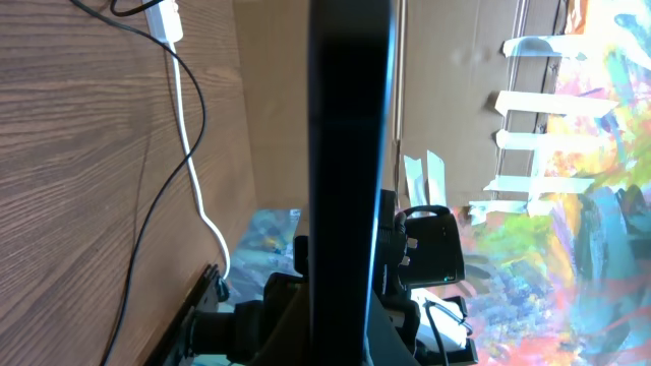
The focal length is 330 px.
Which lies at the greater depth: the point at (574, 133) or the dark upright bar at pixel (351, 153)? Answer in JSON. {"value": "point at (574, 133)"}
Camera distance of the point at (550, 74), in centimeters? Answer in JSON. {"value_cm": 89.0}
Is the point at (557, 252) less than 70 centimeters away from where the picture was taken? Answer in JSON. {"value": false}
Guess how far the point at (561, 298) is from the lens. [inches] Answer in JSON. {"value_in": 45.7}
